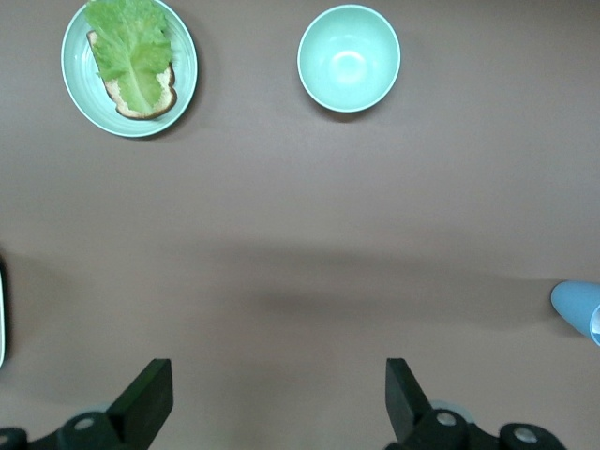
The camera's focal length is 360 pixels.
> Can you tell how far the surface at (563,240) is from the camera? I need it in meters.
Roughly 0.552 m.
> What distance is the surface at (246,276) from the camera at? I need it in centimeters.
Roughly 58.7 cm.
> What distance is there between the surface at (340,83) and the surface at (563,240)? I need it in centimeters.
Roughly 41.4 cm.
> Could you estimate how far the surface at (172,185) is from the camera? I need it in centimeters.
Roughly 57.1 cm.
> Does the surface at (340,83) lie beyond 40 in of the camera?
No.
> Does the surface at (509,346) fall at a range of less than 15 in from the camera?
No.
